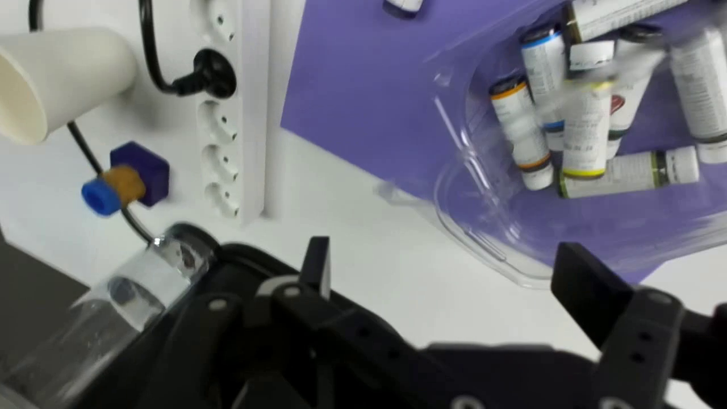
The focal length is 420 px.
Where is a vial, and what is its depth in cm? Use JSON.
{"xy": [508, 91], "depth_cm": 27.6}
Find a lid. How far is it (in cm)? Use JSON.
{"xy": [682, 163], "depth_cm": 25.4}
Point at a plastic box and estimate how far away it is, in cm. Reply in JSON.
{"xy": [642, 228], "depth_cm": 31.6}
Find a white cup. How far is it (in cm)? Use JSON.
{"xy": [66, 67], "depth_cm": 34.4}
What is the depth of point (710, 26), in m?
0.221
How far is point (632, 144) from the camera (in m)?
0.282
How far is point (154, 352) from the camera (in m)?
0.431
